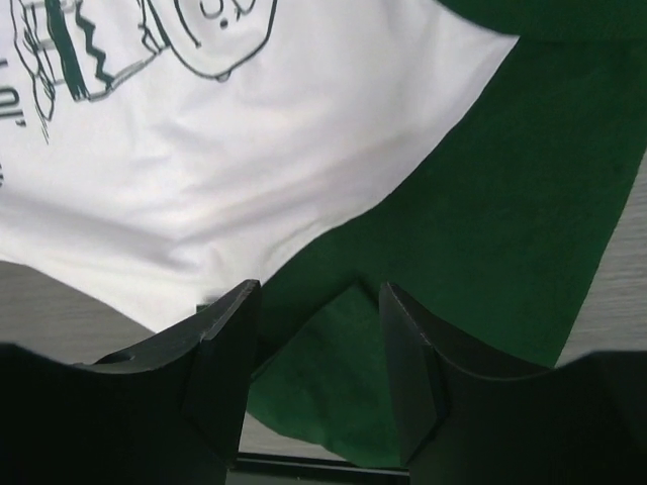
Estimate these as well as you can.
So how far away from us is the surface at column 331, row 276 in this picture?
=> Looks like 238 mm.
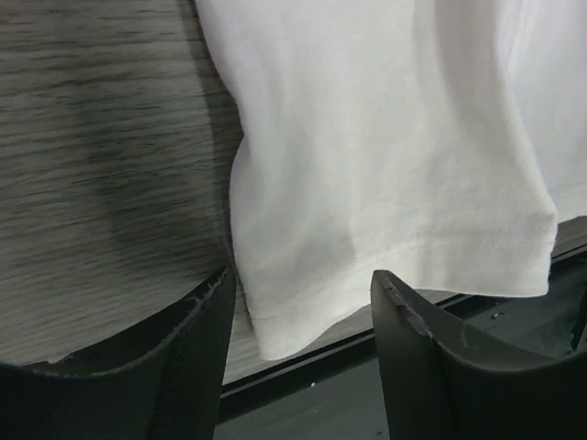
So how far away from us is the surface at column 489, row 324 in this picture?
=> Looks like 247 mm.
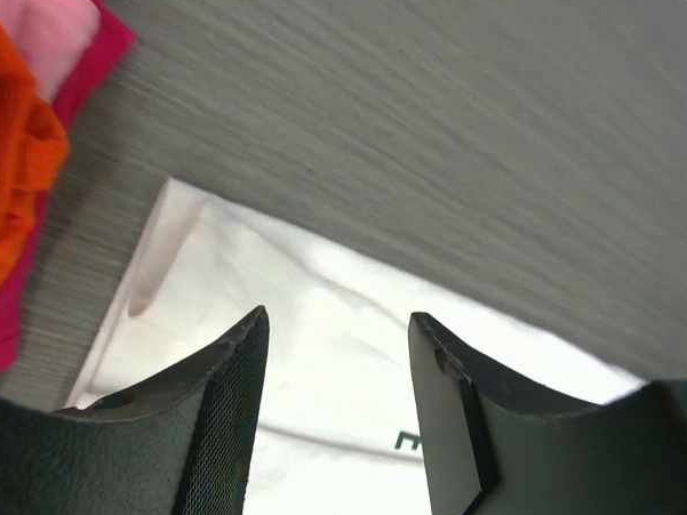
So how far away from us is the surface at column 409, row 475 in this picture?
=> Looks like 288 mm.
